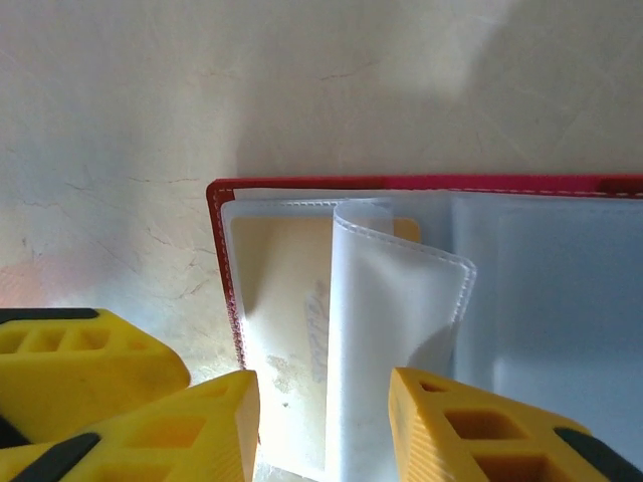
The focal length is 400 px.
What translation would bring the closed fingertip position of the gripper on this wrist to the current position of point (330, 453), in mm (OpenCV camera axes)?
(2, 25, 19)

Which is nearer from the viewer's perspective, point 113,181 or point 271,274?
point 271,274

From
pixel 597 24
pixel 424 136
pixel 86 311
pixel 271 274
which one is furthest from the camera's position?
pixel 86 311

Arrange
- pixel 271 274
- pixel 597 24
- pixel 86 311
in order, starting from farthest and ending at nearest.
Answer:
pixel 86 311
pixel 271 274
pixel 597 24

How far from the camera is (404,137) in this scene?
93 mm

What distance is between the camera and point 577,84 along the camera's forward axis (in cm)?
7.4

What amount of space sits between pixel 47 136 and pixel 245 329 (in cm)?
13.4

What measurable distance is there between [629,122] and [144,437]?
10.3 centimetres

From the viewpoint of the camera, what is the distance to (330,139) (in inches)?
4.08

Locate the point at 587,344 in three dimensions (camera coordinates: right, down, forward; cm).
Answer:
(5.6, 2.1, 8.0)

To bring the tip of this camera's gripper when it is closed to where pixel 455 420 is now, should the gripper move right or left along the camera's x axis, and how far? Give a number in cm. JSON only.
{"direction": "right", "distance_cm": 2.4}

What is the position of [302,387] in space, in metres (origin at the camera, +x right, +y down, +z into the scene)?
(-0.004, 0.043, 0.118)

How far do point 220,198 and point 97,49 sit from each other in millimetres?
78

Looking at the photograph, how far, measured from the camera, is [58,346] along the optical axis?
4.94 inches

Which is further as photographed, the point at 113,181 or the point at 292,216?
the point at 113,181

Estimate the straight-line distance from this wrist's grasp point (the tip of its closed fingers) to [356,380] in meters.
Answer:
0.010

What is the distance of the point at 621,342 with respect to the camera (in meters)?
0.077

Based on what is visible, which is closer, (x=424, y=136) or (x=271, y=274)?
(x=424, y=136)

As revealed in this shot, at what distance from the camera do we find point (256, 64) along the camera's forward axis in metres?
0.109

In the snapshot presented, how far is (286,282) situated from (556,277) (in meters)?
0.064

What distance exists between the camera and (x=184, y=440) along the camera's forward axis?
2.89 inches

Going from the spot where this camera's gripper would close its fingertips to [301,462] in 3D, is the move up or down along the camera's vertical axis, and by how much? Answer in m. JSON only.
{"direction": "down", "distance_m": 0.037}

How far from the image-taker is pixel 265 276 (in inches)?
4.45

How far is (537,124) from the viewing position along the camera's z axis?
79 millimetres

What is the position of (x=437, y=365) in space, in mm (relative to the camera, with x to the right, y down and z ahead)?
(28, 28, 90)
